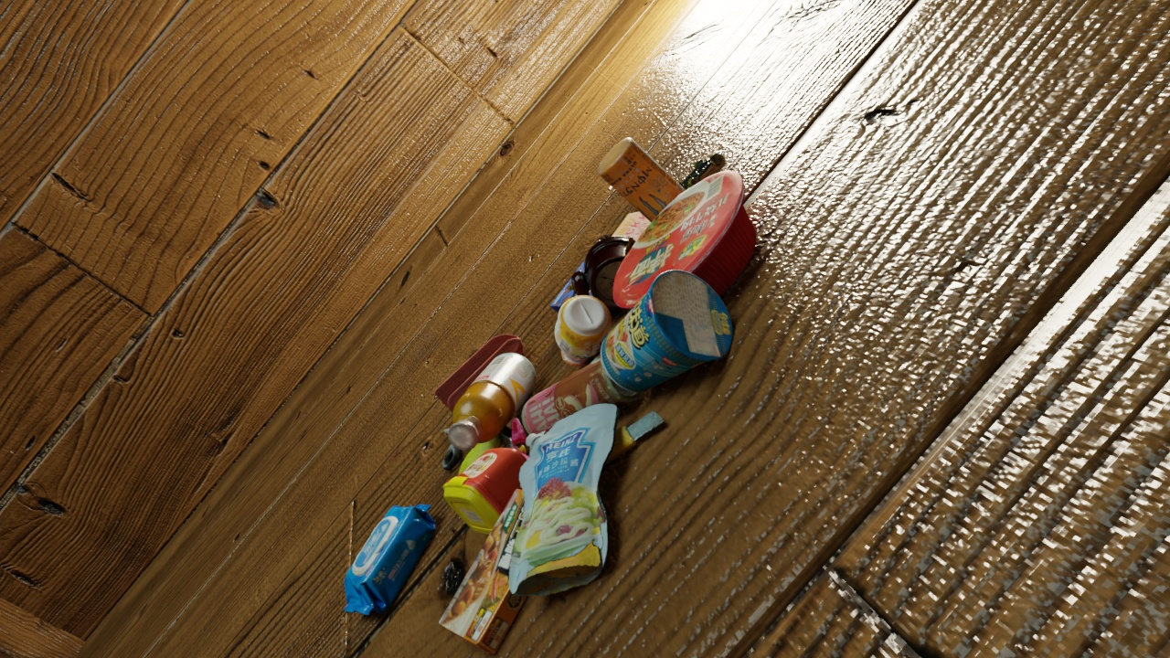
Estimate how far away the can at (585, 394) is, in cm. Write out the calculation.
Edges: (527, 432), (636, 394)
Actual span across the line of sight ≈ 12.6 cm
Apparent span = √((636 − 527)² + (432 − 394)²) = 115 px
Focal length ≈ 840 px
Distance from the camera = focal length × actual span ÷ apparent span = 840 × 12.6 ÷ 115 = 92.0 cm
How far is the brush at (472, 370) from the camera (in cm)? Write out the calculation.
Edges: (439, 399), (519, 337)
Actual span across the line of sight ≈ 14.9 cm
Apparent span = √((519 − 439)² + (399 − 337)²) = 101 px
Distance from the camera = focal length × actual span ÷ apparent span = 840 × 14.9 ÷ 101 = 123.9 cm
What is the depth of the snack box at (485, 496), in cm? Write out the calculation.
Edges: (518, 448), (467, 525)
Actual span across the line of sight ≈ 10.1 cm
Apparent span = √((518 − 467)² + (525 − 448)²) = 92 px
Distance from the camera = focal length × actual span ÷ apparent span = 840 × 10.1 ÷ 92 = 92.2 cm
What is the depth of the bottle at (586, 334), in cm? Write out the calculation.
Edges: (582, 295), (582, 365)
Actual span across the line of sight ≈ 8.4 cm
Apparent span = 365 − 295 = 70 px
Distance from the camera = focal length × actual span ÷ apparent span = 840 × 8.4 ÷ 70 = 100.8 cm
